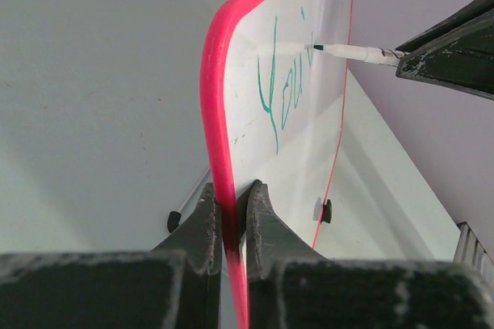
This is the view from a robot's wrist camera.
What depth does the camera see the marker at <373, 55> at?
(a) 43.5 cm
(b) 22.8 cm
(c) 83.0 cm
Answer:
(b) 22.8 cm
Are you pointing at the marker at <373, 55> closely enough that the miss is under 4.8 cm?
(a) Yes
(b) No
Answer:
(b) No
